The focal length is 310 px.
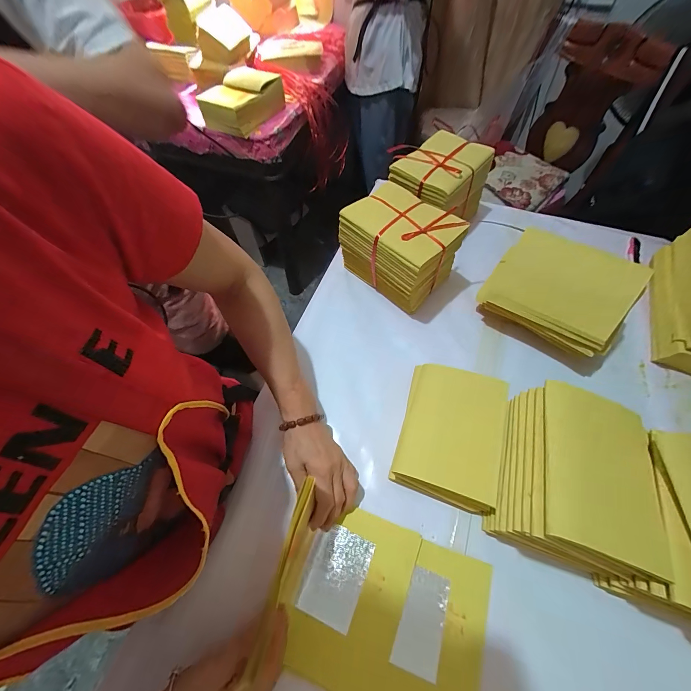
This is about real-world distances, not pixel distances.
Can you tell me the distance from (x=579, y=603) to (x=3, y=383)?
0.569 m

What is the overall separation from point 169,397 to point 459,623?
37.2cm

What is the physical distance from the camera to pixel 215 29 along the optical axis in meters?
1.296

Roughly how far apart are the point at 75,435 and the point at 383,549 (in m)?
0.331

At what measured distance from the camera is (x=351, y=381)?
590 mm

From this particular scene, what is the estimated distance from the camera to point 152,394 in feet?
0.678

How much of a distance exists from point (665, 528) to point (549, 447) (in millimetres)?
115

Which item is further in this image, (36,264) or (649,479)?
(649,479)

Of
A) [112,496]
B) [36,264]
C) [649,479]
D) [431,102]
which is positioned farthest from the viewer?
[431,102]

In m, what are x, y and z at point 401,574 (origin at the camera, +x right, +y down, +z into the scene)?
(0.063, 0.257, 0.352)

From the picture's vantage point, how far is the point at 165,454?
21.2cm

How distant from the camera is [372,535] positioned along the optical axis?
14.75 inches

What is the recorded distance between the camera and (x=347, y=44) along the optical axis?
1301 mm

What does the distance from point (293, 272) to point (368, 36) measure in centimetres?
99.1

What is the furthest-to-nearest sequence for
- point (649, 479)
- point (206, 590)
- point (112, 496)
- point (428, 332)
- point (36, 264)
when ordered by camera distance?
point (428, 332), point (206, 590), point (649, 479), point (112, 496), point (36, 264)

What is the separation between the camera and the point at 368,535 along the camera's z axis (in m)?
0.375

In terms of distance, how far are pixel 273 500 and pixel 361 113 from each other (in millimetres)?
1445

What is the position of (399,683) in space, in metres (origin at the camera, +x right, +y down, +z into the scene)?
(0.053, 0.333, 0.310)

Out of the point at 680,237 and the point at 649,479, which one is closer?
the point at 649,479

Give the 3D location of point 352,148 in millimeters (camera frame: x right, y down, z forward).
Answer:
(32, -880, 1404)

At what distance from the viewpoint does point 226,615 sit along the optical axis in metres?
0.363

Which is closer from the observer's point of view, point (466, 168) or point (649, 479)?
point (649, 479)

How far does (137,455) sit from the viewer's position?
0.671ft
